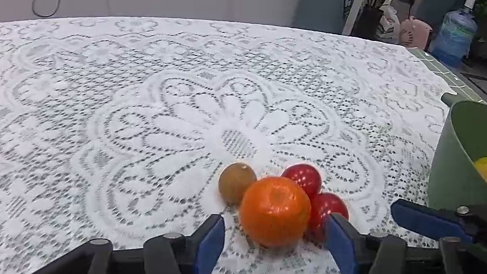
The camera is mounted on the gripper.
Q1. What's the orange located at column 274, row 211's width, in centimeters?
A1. around 4.1 centimeters

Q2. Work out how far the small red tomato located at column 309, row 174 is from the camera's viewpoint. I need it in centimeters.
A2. around 23.1 centimeters

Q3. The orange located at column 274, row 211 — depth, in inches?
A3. around 7.4 inches

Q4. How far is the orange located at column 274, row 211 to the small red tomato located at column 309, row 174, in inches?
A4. around 2.1 inches

